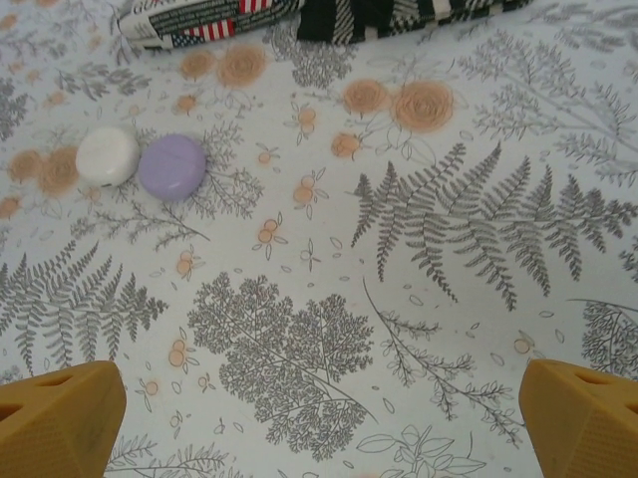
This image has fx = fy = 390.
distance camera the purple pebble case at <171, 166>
10.7 inches
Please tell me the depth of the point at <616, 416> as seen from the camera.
2.6 inches
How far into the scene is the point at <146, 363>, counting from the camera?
10.0 inches
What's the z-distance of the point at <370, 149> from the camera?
10.3 inches
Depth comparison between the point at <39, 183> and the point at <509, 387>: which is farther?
the point at <39, 183>
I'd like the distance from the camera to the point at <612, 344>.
7.7 inches
